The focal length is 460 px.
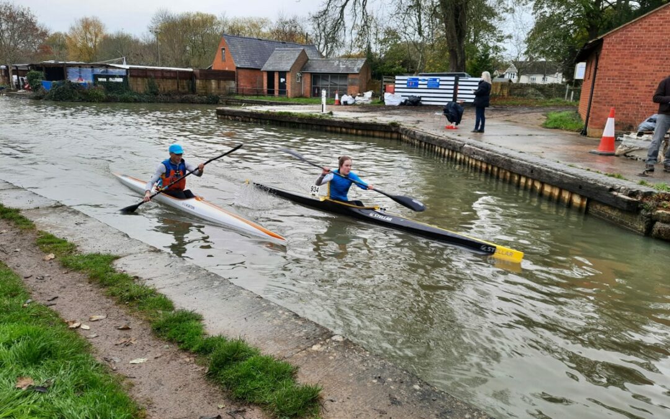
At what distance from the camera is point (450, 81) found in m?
27.0

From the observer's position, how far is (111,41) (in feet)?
222

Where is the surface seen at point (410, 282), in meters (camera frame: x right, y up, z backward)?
(0.93, -0.90, -5.70)

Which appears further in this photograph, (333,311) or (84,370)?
(333,311)

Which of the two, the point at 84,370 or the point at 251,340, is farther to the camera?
the point at 251,340

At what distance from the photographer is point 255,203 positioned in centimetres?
924

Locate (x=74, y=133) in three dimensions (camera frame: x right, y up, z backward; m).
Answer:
(-10.66, 3.12, -18.97)

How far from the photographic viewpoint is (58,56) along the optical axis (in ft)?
223

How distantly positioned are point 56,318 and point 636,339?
5251mm

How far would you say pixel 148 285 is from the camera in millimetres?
4508

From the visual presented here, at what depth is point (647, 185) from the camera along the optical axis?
777 centimetres

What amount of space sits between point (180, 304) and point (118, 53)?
72596mm

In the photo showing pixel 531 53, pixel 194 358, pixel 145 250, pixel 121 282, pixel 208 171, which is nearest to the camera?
pixel 194 358

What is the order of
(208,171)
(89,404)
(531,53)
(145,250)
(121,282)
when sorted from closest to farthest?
(89,404)
(121,282)
(145,250)
(208,171)
(531,53)

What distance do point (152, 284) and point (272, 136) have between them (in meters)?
15.8

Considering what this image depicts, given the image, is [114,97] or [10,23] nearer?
[114,97]

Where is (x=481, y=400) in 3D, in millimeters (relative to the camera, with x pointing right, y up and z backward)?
(1123, -1464, -3561)

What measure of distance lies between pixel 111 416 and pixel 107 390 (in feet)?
0.97

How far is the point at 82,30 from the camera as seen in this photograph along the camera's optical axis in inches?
2670

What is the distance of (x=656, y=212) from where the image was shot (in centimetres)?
727

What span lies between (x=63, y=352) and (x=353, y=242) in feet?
15.4

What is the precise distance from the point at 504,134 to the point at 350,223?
9.60 metres

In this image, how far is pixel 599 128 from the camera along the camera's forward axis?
13.8 m
